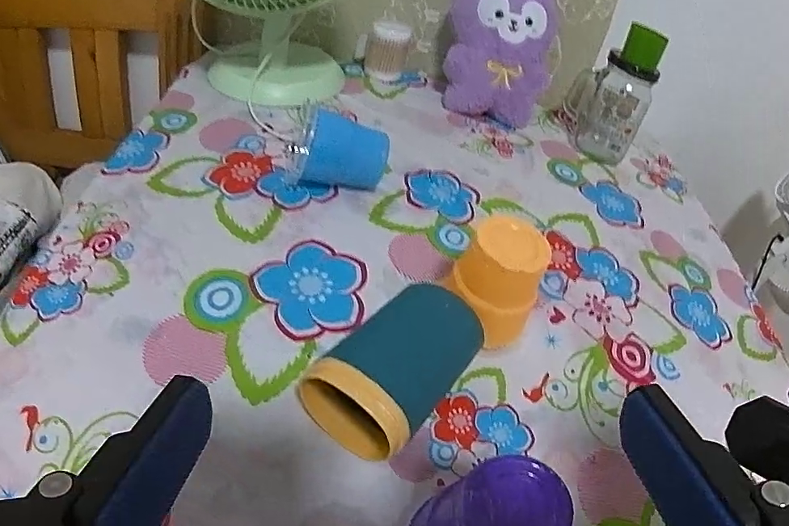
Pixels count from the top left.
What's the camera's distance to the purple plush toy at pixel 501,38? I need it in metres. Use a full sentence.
The camera sees the purple plush toy at pixel 501,38 at a depth of 0.567 metres.
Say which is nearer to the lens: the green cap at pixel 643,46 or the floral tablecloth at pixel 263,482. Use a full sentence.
Between the floral tablecloth at pixel 263,482 and the green cap at pixel 643,46, the nearer to the camera turns out to be the floral tablecloth.
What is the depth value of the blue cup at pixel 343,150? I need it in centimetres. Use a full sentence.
The depth of the blue cup at pixel 343,150 is 41.3 centimetres.
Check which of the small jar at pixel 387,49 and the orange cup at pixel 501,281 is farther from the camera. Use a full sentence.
Of the small jar at pixel 387,49 and the orange cup at pixel 501,281, the more distant from the viewpoint is the small jar.
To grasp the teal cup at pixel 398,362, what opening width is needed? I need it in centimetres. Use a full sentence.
The width of the teal cup at pixel 398,362 is 6.0 centimetres.
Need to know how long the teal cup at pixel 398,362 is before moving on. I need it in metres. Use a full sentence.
Taking its longest dimension, the teal cup at pixel 398,362 measures about 0.117 metres.
